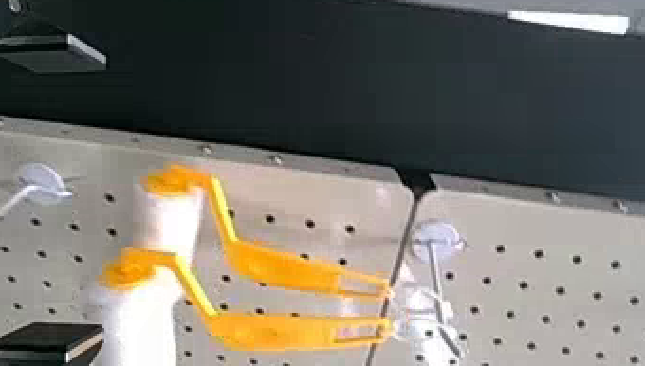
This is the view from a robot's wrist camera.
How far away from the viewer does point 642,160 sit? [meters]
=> 0.322 m, roughly.
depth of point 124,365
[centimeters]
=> 20.1 cm.
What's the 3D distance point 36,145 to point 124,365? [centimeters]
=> Approximately 17.0 cm.
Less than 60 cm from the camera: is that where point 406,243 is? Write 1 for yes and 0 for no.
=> 1
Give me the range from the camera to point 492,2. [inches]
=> Somewhere near 11.9 in.
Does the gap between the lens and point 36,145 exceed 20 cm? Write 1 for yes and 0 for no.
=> 1
